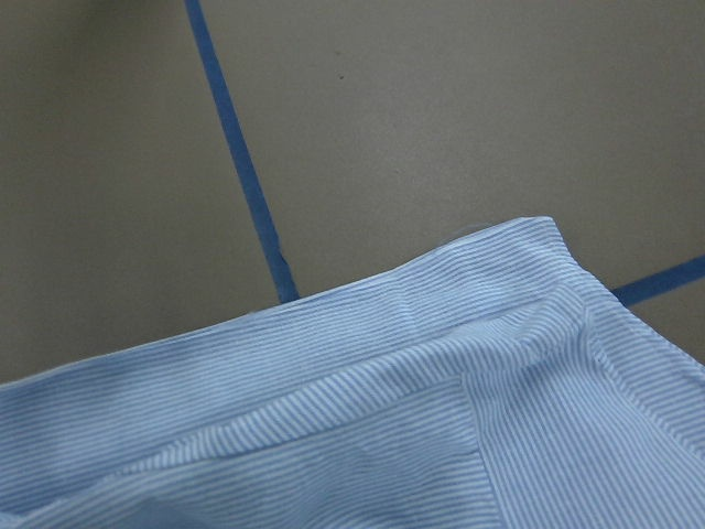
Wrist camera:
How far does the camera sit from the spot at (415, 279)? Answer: 0.250 metres.
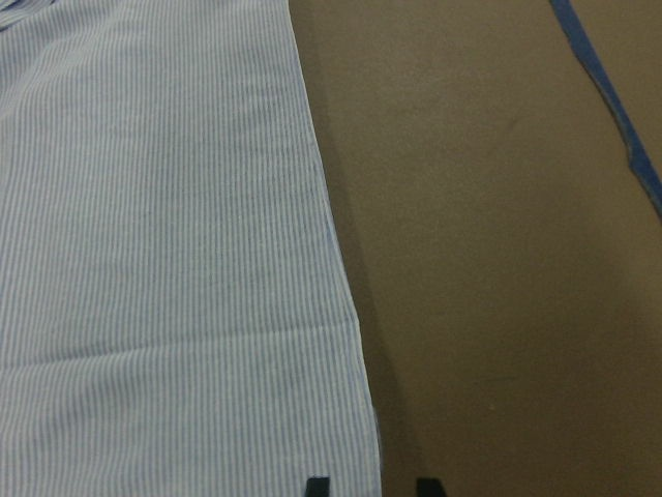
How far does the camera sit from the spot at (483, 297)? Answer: 0.189 metres.
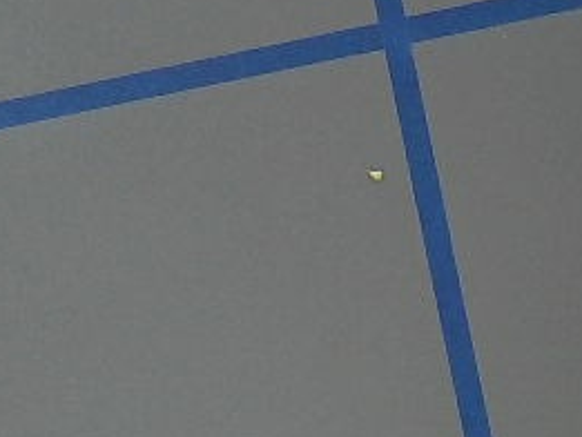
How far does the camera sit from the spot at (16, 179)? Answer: 0.404 metres.
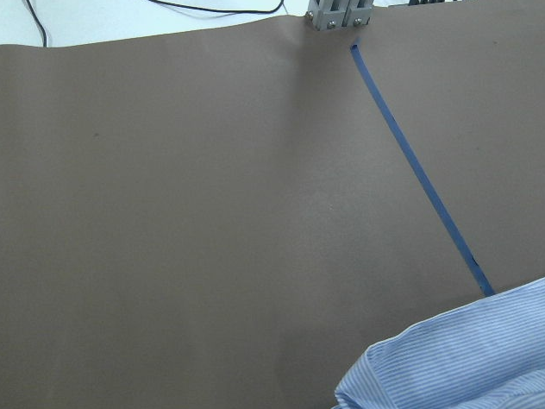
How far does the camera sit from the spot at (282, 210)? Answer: 0.343 metres.
